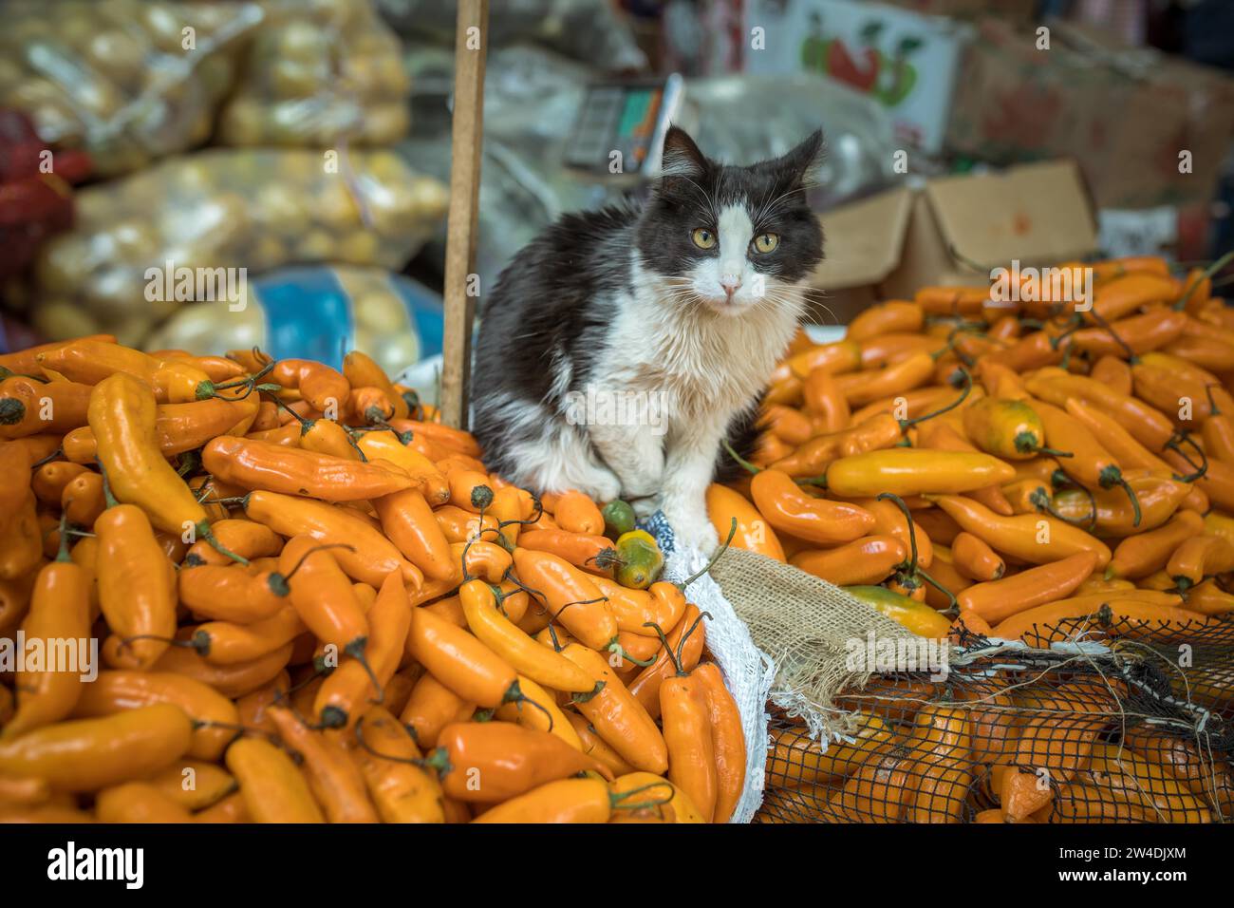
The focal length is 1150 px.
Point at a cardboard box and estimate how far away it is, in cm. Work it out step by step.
Pixel: (951, 235)
Edges: (815, 270), (1087, 198)
Size in pixels = √((1087 − 815)² + (270 − 198)²) = 281 px
True size ≈ 31.6 cm
Distance from the camera = focal length × true size ÷ size in pixels = 1150 × 31.6 ÷ 281 = 129.3 cm
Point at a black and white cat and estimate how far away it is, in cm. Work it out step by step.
Pixel: (645, 335)
Edges: (523, 483), (813, 135)
Size in pixels = √((813 − 523)² + (483 − 135)²) = 453 px
True size ≈ 31.3 cm
Distance from the camera = focal length × true size ÷ size in pixels = 1150 × 31.3 ÷ 453 = 79.5 cm
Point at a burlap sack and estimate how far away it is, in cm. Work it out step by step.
Pixel: (774, 643)
Edges: (661, 514), (828, 739)
Size in pixels = √((828 − 661)² + (739 − 514)²) = 280 px
True size ≈ 17.6 cm
Distance from the camera = focal length × true size ÷ size in pixels = 1150 × 17.6 ÷ 280 = 72.3 cm
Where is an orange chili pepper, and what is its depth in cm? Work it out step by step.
Pixel: (1091, 615)
Edges: (995, 628), (1202, 615)
Size in pixels = √((1202 − 995)² + (628 − 615)²) = 207 px
True size ≈ 13.5 cm
Distance from the camera = focal length × true size ÷ size in pixels = 1150 × 13.5 ÷ 207 = 75.0 cm
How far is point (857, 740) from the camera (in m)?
0.682
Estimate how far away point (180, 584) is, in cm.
59.5
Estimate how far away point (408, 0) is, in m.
1.348
